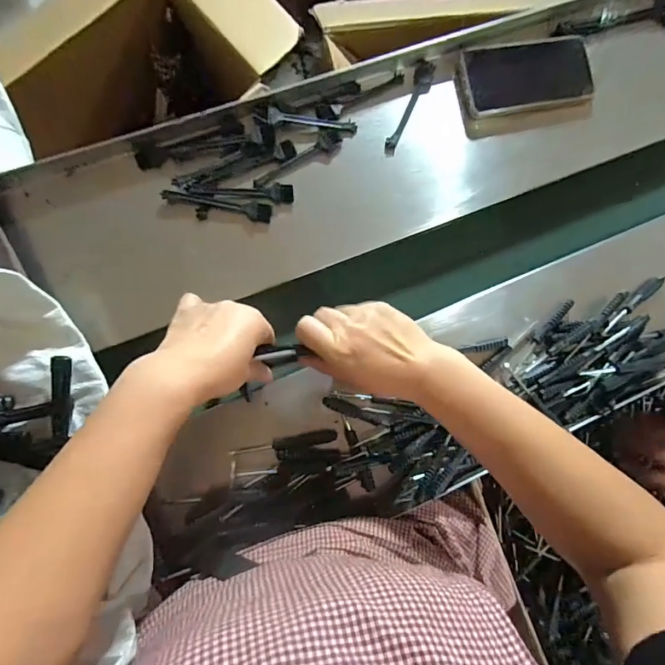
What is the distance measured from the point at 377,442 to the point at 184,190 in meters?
0.333

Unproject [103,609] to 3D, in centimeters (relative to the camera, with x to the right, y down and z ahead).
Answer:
(-18.2, 22.2, 34.9)

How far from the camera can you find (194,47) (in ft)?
3.067

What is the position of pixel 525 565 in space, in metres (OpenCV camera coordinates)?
(0.267, 0.323, 0.573)

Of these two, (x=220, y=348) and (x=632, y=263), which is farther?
(x=632, y=263)

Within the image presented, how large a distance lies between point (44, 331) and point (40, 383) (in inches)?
2.15

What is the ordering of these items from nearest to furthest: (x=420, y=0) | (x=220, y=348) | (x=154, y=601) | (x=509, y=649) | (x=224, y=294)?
(x=509, y=649) → (x=220, y=348) → (x=154, y=601) → (x=224, y=294) → (x=420, y=0)

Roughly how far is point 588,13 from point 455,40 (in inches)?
6.57

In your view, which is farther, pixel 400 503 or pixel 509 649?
pixel 400 503

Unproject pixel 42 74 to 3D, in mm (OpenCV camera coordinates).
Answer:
(-451, -401, 743)

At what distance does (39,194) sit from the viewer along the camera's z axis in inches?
18.58

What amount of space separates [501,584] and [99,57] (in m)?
1.016

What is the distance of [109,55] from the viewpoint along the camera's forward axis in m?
0.823

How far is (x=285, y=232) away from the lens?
1.651ft

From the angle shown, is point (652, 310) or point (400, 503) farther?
point (652, 310)

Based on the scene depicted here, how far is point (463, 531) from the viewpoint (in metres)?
0.473

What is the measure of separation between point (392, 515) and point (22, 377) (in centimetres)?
37.2

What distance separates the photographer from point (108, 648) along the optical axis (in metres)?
0.337

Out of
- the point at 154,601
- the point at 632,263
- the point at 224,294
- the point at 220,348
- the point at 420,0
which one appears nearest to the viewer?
the point at 220,348

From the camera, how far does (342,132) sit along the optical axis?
49.6 cm

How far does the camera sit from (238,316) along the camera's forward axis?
0.392 metres

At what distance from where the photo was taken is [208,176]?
484 millimetres

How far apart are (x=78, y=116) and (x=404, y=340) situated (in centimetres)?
76.5
